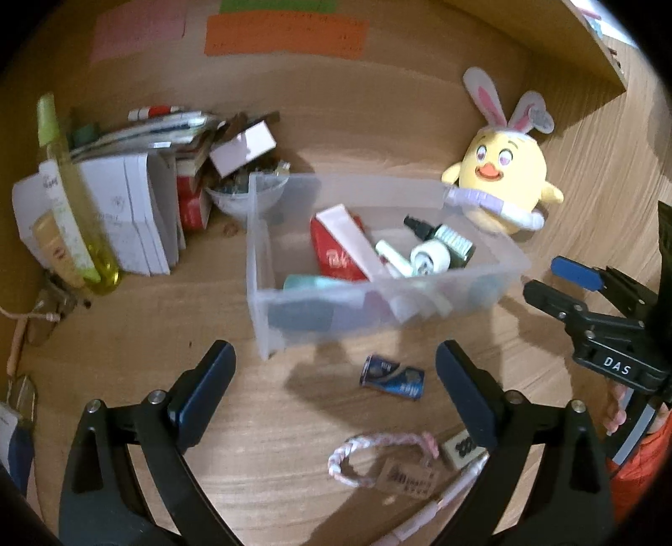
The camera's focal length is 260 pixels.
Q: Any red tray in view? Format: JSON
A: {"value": false}
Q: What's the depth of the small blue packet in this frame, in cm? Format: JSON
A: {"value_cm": 18.4}
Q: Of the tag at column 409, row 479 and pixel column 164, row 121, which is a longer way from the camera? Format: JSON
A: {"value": "pixel column 164, row 121"}
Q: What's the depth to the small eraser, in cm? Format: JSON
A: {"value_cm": 13.3}
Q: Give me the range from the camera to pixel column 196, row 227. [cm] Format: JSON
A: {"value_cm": 26.6}
